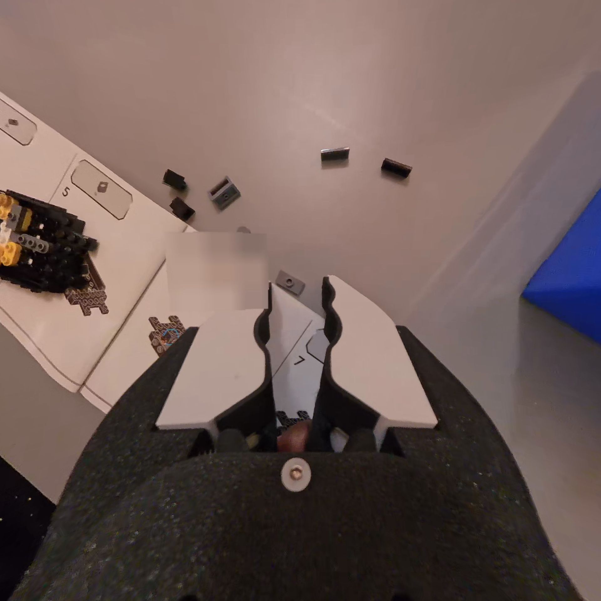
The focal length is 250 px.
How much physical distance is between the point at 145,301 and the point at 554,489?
0.25 metres

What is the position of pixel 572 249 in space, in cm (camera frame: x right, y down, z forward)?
(12.8, -2.4, 11.9)

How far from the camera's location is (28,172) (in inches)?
6.69

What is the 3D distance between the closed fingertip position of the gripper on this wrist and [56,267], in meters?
0.15

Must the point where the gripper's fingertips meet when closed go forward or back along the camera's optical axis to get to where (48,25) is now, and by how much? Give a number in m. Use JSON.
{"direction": "forward", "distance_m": 0.025}

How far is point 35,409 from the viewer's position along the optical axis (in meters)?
0.17

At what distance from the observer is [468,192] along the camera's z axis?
0.462 ft

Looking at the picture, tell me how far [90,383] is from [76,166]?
142mm

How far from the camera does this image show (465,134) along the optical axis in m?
0.14

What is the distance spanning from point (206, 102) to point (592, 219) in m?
0.22

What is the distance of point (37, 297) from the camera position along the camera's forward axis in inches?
6.60

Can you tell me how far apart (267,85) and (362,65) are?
0.06m

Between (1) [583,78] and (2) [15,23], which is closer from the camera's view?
(1) [583,78]

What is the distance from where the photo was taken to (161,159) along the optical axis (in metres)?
0.16

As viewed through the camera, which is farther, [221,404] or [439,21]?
[439,21]

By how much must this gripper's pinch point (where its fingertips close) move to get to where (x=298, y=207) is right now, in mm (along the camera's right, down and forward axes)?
(0, -46, 7)

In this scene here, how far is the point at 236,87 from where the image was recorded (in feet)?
0.51

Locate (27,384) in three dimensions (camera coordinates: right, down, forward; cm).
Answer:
(-18.3, 5.6, 16.9)

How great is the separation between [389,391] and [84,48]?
27.1 cm

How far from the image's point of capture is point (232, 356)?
0.08 meters

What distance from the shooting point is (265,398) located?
7.2 centimetres

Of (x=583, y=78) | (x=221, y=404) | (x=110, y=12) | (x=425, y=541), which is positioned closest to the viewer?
(x=425, y=541)

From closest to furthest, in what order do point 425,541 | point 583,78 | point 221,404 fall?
point 425,541, point 221,404, point 583,78

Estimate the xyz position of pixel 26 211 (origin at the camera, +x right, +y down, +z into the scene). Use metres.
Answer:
(-0.178, -0.058, 0.164)

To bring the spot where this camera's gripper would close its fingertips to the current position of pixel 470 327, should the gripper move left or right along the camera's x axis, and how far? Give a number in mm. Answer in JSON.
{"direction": "right", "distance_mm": 95}

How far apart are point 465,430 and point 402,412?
0.57 inches

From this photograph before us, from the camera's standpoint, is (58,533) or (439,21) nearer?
(58,533)
